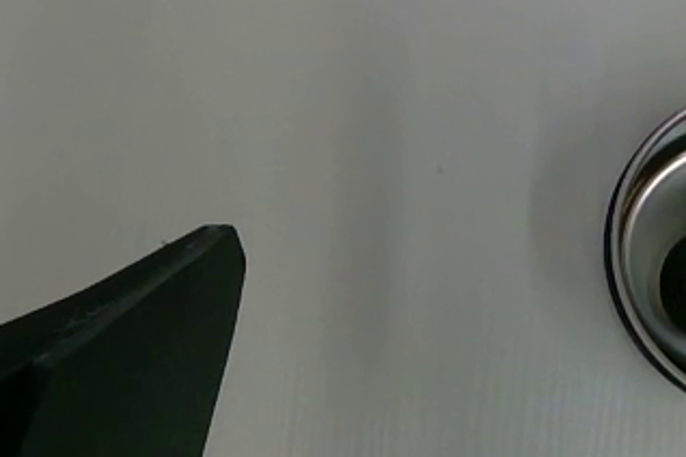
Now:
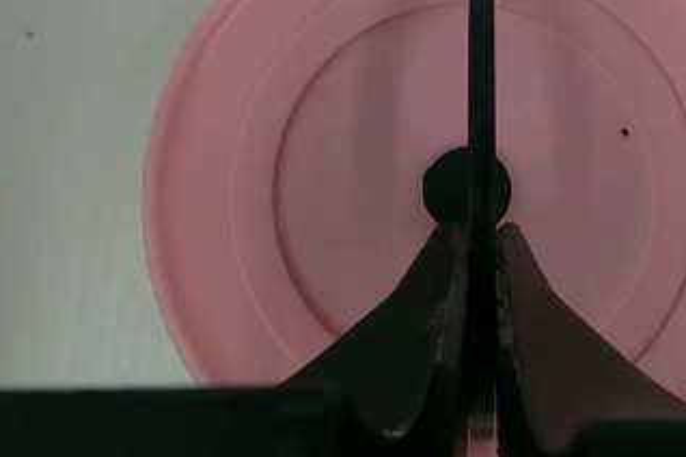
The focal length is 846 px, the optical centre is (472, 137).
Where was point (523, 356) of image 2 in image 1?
on the gripper
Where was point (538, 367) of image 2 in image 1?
on the gripper
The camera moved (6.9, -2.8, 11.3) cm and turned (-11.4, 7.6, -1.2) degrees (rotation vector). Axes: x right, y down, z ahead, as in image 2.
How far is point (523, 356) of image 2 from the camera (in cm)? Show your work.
Match in image 1: it moves with the camera, so can't triangulate
Estimated depth ≈ 8.8 cm
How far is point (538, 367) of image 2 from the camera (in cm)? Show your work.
Match in image 1: it moves with the camera, so can't triangulate
Estimated depth ≈ 8.4 cm
